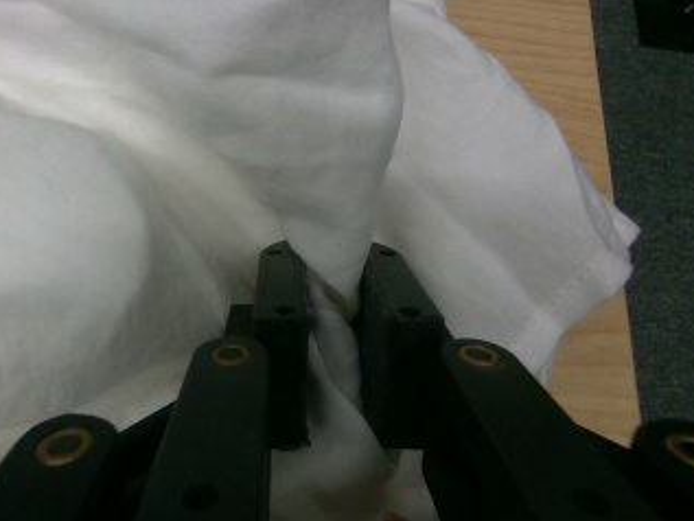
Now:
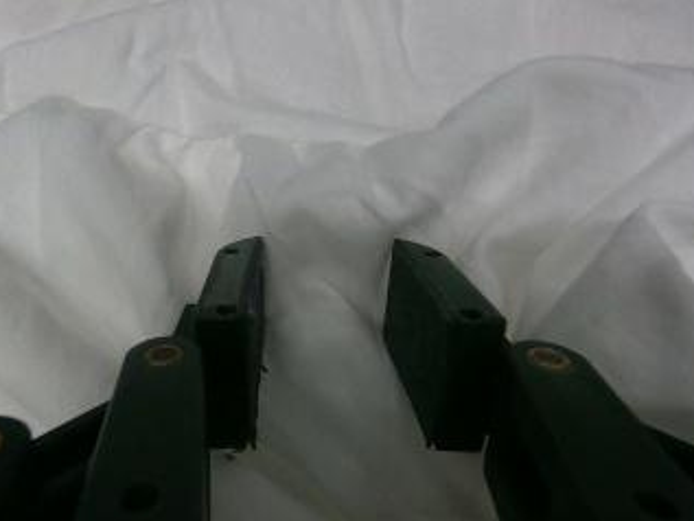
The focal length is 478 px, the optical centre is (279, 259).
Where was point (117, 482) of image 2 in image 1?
on the gripper
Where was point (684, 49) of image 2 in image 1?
out of view
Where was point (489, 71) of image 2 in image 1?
out of view
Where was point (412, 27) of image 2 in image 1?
out of view
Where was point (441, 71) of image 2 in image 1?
out of view
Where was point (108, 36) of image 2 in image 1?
out of view
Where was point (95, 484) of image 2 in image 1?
on the gripper
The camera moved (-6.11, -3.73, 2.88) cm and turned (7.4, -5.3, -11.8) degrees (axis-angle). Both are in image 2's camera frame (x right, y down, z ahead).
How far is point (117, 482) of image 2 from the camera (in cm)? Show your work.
Same point in image 1: it moves with the camera, so can't triangulate
Depth ≈ 5.0 cm
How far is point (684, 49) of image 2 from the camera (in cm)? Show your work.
Same point in image 1: out of view, so can't triangulate
Depth ≈ 16.7 cm
